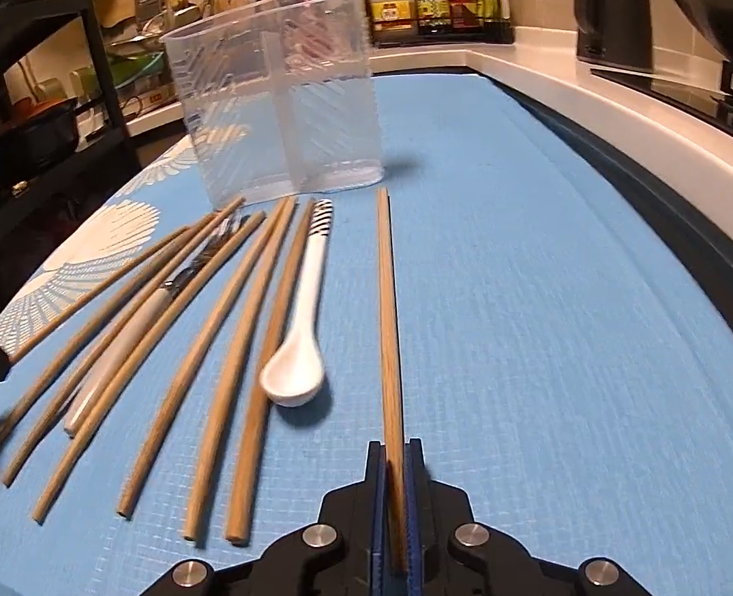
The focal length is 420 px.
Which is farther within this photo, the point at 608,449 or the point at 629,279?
the point at 629,279

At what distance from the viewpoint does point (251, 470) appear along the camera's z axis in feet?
0.42

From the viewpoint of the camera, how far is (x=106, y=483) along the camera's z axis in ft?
0.42

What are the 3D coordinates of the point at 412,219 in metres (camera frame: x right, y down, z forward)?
(0.028, -0.049, 0.254)

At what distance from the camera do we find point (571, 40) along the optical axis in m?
0.83

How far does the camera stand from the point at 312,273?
21.7 cm

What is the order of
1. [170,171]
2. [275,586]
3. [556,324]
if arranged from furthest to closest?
1. [170,171]
2. [556,324]
3. [275,586]

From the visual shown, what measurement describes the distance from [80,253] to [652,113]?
515 mm

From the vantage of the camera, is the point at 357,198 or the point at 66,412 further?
the point at 357,198

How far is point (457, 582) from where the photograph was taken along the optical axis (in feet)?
0.20

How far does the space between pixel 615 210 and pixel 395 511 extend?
0.24m

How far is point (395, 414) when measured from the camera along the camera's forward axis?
0.14m

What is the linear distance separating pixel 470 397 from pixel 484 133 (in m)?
0.32

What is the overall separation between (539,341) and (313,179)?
0.22 m

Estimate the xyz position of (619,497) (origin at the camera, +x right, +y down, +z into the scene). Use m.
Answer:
(0.077, 0.059, 0.100)

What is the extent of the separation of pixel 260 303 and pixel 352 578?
155 millimetres

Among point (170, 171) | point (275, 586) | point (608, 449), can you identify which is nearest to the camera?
point (275, 586)

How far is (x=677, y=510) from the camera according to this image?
9.0cm

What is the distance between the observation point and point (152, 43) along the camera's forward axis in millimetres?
1052

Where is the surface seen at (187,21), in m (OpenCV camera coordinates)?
(-0.623, -0.974, 1.119)

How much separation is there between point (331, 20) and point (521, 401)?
0.27 metres

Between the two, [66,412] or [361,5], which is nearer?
[66,412]

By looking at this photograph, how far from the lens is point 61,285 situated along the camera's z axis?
0.947ft
